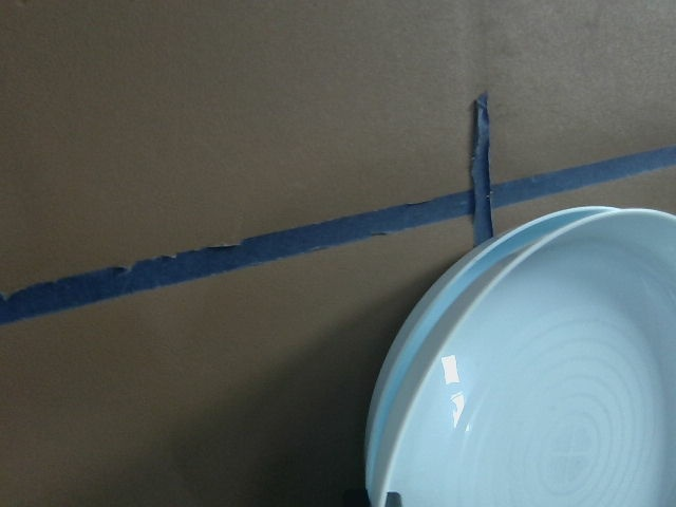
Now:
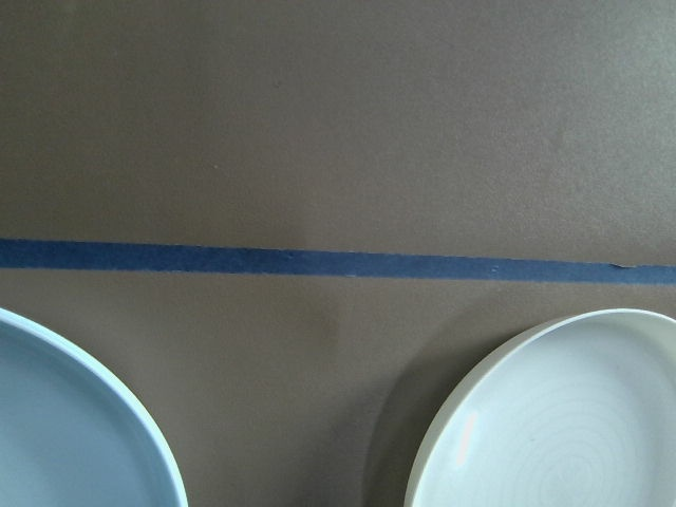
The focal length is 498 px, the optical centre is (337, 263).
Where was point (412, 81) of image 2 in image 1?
out of view
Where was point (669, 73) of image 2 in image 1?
out of view
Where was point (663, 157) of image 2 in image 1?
out of view
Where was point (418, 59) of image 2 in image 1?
out of view
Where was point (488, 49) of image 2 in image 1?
out of view
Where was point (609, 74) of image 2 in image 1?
out of view
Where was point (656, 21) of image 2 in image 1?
out of view
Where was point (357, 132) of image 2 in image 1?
out of view
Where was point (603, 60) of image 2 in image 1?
out of view
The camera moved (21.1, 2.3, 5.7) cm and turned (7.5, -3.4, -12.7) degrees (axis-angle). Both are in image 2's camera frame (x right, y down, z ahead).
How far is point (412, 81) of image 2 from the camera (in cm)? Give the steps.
In image 1: out of view, so can't triangulate
Estimated depth ≈ 19.5 cm
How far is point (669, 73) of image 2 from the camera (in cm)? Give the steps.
In image 1: out of view, so can't triangulate
Estimated depth ≈ 22.9 cm
